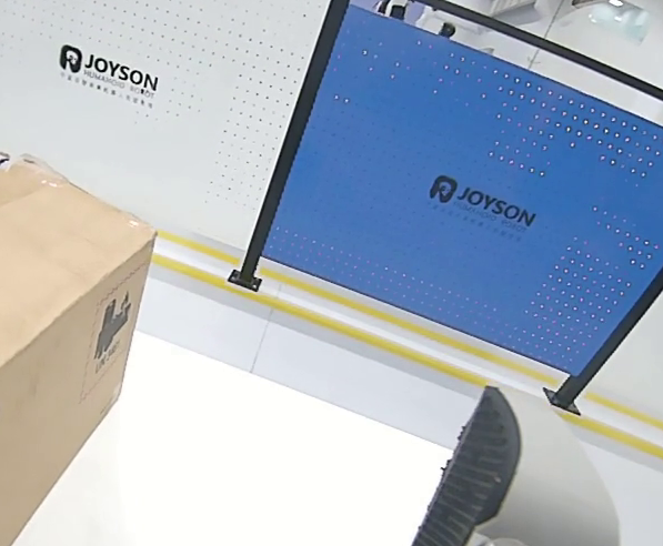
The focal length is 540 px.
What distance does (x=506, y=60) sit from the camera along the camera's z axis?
6.777 feet

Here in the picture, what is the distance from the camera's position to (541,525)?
86 millimetres

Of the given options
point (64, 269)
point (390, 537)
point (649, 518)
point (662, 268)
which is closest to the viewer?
point (64, 269)

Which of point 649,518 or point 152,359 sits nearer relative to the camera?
point 152,359

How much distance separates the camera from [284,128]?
214.7cm

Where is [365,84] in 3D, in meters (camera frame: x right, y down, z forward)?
(0.110, -0.642, 2.099)

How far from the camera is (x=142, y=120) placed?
2148mm

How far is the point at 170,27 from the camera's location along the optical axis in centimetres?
202.5

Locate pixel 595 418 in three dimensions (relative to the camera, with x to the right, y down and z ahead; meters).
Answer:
(1.077, 0.623, 2.345)

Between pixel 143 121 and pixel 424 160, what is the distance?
1088 mm

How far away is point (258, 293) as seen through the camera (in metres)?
2.222

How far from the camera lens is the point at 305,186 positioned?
2229mm

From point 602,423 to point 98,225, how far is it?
7.956 feet

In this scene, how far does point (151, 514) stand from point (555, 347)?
2.296 meters

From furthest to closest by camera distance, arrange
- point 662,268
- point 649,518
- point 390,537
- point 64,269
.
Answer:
point 662,268, point 649,518, point 390,537, point 64,269

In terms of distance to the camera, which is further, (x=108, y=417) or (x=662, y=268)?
(x=662, y=268)

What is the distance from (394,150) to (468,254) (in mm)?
504

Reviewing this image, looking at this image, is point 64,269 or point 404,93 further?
point 404,93

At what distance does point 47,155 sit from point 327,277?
4.255ft

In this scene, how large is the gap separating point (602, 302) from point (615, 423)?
0.515 m

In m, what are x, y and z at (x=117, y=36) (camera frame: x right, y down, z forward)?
(-0.790, -0.862, 2.032)

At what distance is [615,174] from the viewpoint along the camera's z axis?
7.100 ft

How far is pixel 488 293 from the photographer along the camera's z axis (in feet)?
7.685
